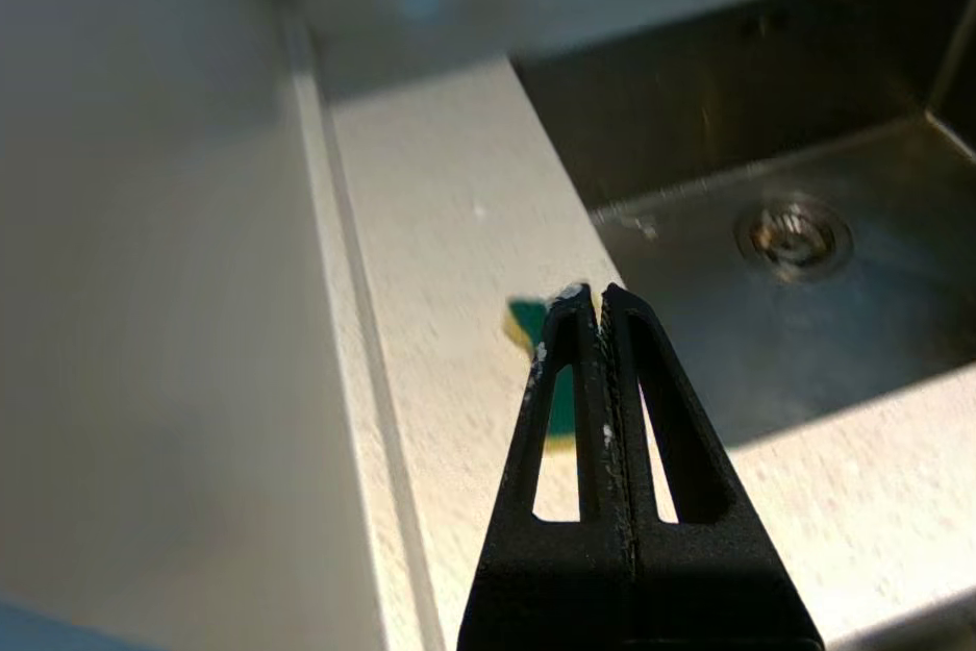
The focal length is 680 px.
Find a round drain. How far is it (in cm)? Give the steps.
Location: (795, 238)
Opposite edges: (757, 211), (837, 266)
Size in the image = sqrt((837 - 757)**2 + (266 - 211)**2) = 97 px
True size ~ 10.0 cm
Distance = focal length * true size / size in the image = 680 * 10.0 / 97 = 70.1 cm
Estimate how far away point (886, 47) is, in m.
0.691
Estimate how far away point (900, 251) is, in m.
0.672
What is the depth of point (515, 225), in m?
0.455
